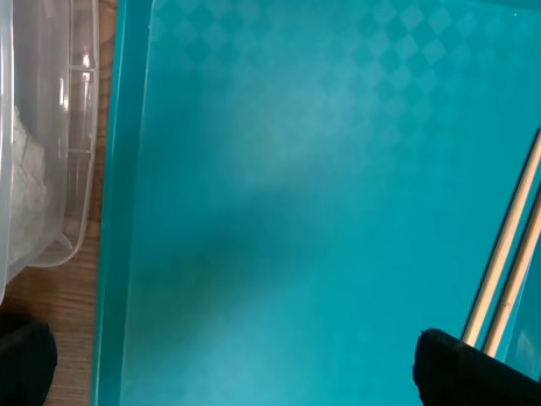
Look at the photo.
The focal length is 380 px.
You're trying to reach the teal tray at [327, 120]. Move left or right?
right
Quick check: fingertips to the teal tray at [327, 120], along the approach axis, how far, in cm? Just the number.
16.3
